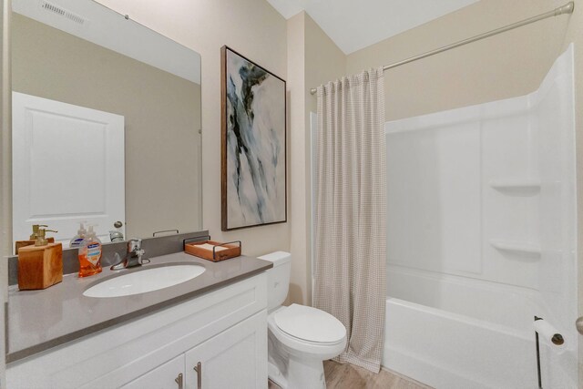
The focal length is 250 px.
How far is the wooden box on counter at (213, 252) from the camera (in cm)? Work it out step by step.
Opposite edges: (184, 249), (241, 252)
Real size ~ 28.9 cm
Size in pixels = sqrt((241 - 184)**2 + (252 - 249)**2) = 57 px
Depth = focal length * real size / size in pixels = 250 * 28.9 / 57 = 126.8 cm
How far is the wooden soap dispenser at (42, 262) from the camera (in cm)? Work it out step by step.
Opposite edges: (40, 225), (40, 289)
Real size ~ 21.2 cm
Size in pixels = 289 - 225 = 64 px
Depth = focal length * real size / size in pixels = 250 * 21.2 / 64 = 82.8 cm
